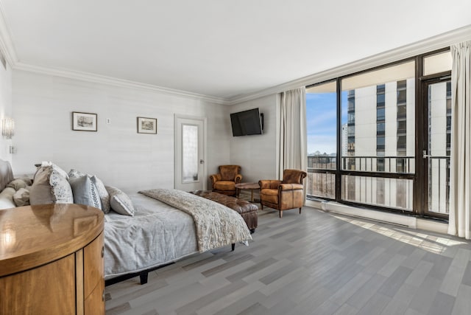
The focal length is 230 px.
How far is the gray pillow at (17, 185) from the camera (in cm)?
253.1
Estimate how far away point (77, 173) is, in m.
3.035
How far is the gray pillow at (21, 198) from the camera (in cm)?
195.9
